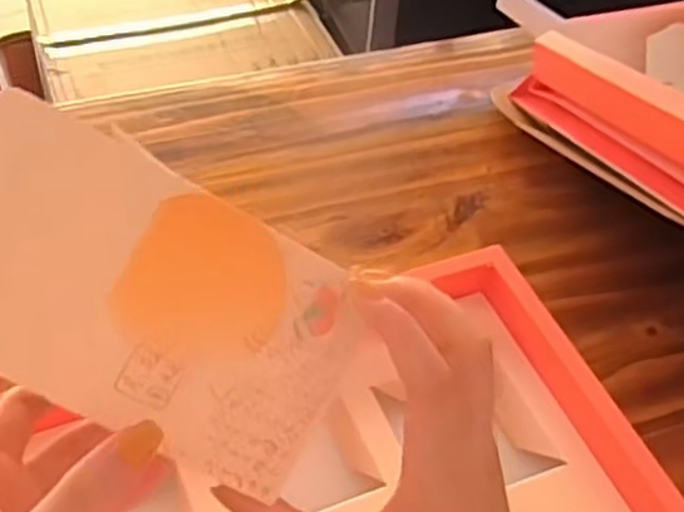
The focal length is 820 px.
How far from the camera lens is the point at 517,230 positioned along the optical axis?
0.652 meters

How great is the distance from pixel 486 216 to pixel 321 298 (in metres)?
0.397

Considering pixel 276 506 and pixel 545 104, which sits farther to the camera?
pixel 545 104

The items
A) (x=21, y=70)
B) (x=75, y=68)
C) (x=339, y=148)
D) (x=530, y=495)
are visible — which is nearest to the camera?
(x=530, y=495)

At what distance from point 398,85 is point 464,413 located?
55.7 cm

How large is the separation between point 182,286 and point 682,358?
1.387 ft

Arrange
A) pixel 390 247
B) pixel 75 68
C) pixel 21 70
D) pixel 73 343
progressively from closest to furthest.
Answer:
pixel 73 343
pixel 390 247
pixel 75 68
pixel 21 70

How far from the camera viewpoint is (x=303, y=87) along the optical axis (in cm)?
78.7

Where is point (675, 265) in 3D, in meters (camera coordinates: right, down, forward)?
(0.242, 0.007, 0.611)

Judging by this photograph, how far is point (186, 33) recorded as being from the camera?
4.654ft

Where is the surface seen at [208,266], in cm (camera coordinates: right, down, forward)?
(-4.6, 0.4, 27.9)

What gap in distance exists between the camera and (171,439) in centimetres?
27.4

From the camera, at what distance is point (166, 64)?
4.370 ft

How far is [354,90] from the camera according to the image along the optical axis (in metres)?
0.784

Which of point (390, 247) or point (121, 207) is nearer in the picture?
point (121, 207)

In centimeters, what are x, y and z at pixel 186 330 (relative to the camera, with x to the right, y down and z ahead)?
(-5.3, 2.5, 27.7)

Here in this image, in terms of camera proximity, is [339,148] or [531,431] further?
[339,148]

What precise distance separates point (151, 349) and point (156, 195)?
2.04 inches

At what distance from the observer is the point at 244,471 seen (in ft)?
0.926

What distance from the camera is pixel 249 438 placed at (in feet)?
0.926

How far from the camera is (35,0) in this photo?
4.805 feet

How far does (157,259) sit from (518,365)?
1.020ft

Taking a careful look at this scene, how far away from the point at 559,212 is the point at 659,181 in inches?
3.98
